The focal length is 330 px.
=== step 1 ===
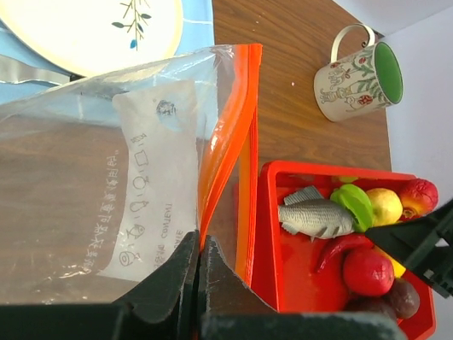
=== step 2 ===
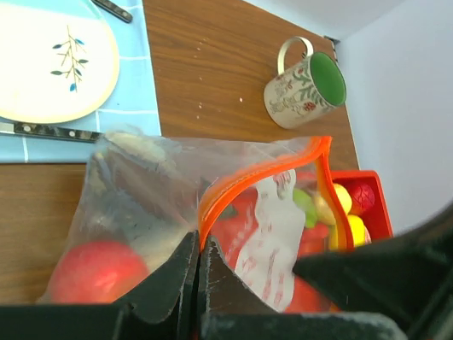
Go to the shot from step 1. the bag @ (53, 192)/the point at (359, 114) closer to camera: the bag @ (53, 192)
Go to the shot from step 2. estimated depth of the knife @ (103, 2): 456mm
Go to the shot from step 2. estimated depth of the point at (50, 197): 358mm
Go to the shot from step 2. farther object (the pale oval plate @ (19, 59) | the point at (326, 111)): the point at (326, 111)
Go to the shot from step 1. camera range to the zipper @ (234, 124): 141mm
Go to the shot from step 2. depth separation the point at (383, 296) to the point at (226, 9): 426mm
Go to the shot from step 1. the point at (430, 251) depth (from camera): 364mm
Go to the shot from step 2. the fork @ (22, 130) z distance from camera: 349mm
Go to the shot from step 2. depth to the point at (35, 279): 329mm
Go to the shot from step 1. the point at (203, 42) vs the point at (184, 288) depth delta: 339mm
